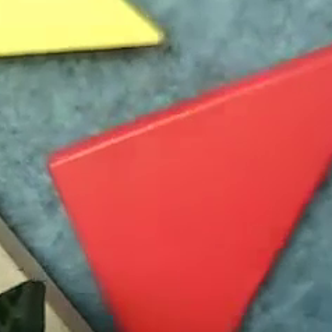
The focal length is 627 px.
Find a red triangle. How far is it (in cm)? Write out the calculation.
Location: (221, 209)
Endpoints: (113, 129), (292, 232)
Span in pixels = sqrt((292 - 113)**2 + (232 - 129)**2) = 207 px
Actual span ~ 4.0 cm
Depth = focal length * actual span / span in pixels = 627 * 4.0 / 207 = 12.1 cm
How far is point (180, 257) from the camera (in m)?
0.126
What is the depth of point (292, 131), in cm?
11.5
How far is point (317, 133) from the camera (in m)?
0.114
